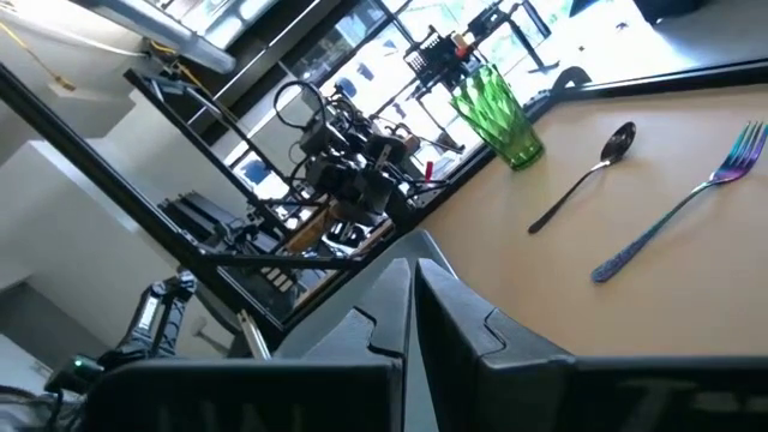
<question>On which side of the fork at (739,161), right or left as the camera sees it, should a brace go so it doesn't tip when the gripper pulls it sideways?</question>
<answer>left</answer>
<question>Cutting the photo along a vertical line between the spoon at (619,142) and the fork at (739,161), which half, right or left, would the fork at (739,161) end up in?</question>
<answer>right</answer>
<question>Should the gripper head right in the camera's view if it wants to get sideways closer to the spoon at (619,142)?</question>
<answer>yes</answer>
